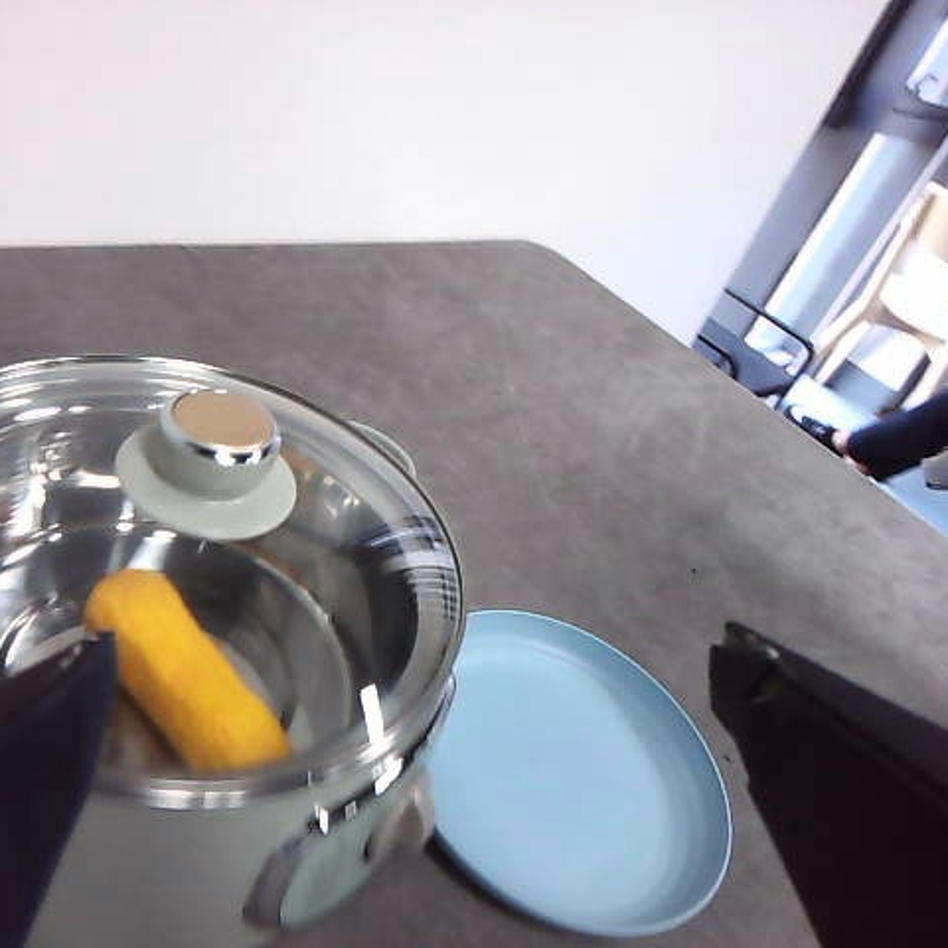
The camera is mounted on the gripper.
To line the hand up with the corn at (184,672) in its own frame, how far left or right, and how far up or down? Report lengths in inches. Left by 3.8 in, then down by 5.2 in
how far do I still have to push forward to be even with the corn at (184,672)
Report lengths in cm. Roughly 20.1 cm
